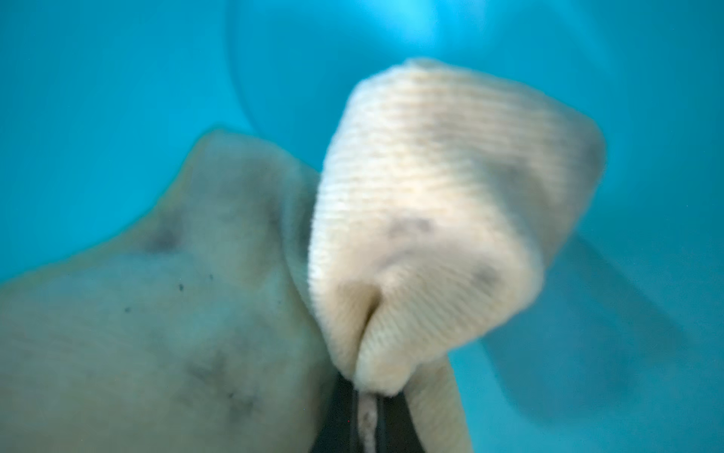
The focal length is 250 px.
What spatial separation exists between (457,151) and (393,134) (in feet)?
0.05

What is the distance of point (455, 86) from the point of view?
5.8cm

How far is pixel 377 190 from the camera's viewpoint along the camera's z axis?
61 mm

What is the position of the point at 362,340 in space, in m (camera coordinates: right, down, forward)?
(-0.001, 0.033, 0.077)

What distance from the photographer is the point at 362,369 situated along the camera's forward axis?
74 millimetres

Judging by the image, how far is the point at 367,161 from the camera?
61 mm

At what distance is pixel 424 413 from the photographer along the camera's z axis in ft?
0.26

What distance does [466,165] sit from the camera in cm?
5.8

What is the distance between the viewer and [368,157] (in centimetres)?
6.1

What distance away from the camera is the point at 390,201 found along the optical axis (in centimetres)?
6.1

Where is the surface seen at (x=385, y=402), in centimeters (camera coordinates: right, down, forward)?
(0.6, 5.2, 7.9)

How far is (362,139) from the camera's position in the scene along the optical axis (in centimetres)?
6.1

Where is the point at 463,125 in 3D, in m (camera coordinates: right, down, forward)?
(0.023, -0.021, 0.059)
